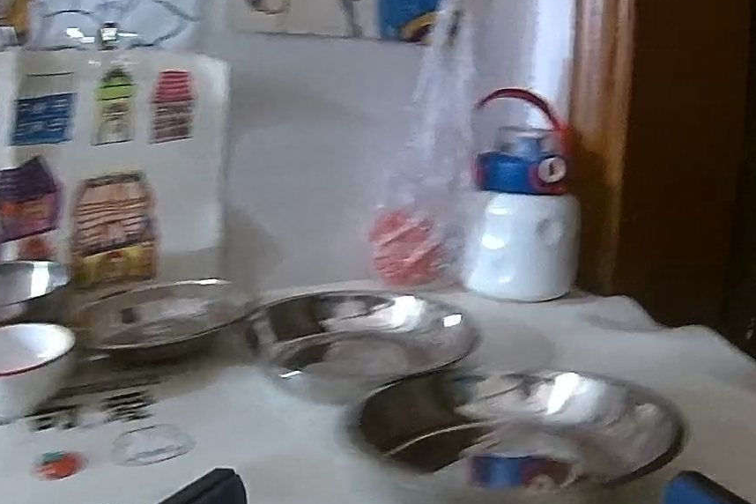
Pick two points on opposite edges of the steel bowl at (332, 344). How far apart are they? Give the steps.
Real span ≈ 15.5 cm
Edges: (252, 350), (478, 343)
Span in pixels = sqrt((478 - 252)^2 + (350 - 343)^2) = 226 px
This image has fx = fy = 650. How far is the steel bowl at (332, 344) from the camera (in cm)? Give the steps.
Distance from the camera = focal length * real span / span in pixels = 650 * 15.5 / 226 = 44.6 cm
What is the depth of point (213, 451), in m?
0.337
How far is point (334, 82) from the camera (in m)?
0.599
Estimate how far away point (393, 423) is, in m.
0.341
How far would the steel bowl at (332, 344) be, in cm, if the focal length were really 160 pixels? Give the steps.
Distance from the camera = focal length * real span / span in pixels = 160 * 15.5 / 226 = 11.0 cm
